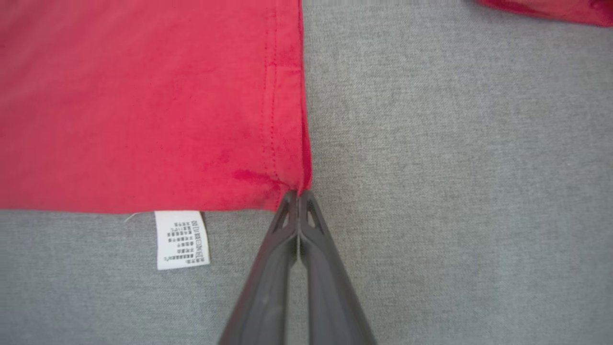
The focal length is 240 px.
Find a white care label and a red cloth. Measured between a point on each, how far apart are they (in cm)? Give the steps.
White care label: at (179, 224), depth ≈ 11.1 cm
Red cloth: at (154, 115), depth ≈ 11.7 cm
Offset across the image ≈ 5.5 cm
Depth offset = 11.7 − 11.1 = 0.6 cm
Straight-line distance = √(offset across the image² + depth offset²) = √(5.5² + 0.6²) = 5.5 cm
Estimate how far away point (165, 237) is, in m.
0.112
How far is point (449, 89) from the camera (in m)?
0.114
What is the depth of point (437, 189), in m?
0.108
